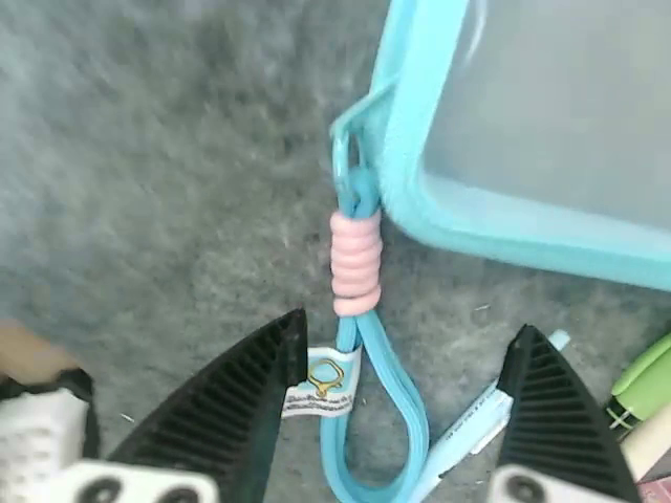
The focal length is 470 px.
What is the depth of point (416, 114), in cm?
11.3
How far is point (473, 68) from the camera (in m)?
0.14
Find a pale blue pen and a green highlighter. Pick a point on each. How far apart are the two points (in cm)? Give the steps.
Pale blue pen: at (472, 418), depth ≈ 17.8 cm
Green highlighter: at (644, 383), depth ≈ 16.6 cm
Gap across the image ≈ 5.9 cm
Depth gap = 17.8 − 16.6 = 1.2 cm
Straight-line distance = √(gap across the image² + depth gap²) = √(5.9² + 1.2²) = 6.0 cm
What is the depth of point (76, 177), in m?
0.15
